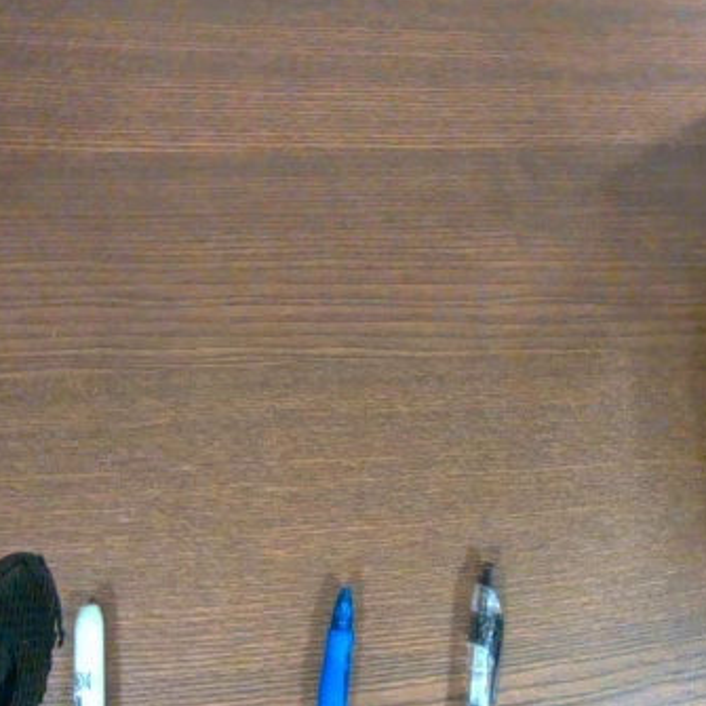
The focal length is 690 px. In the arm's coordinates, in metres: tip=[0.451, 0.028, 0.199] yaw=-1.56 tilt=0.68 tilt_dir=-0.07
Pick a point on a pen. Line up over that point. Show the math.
Pen: at (336, 679)
Going straight down, the gripper lands at: (366, 529)
Offset right in the image ≈ -0.011 m
Offset up in the image ≈ -0.059 m
Image right, in the arm's axes = (cos(yaw), sin(yaw)) = (cos(-1.56), sin(-1.56)) = (0.011, -1.000)
Image up, in the arm's axes = (-sin(yaw), cos(yaw)) = (1.000, 0.011)
Move = offset right * image right + offset up * image up = -0.011 * (0.011, -1.000) + (-0.059) * (1.000, 0.011) = (-0.059, 0.010) m
New position = tip + move = (0.451, 0.028) + (-0.059, 0.010) = (0.392, 0.038) m
Distance to move = sqrt((-0.059)^2 + 0.010^2) = 0.060 m
Lined up before the move (within 0.02 m)? 0.060 >= 0.02, so no
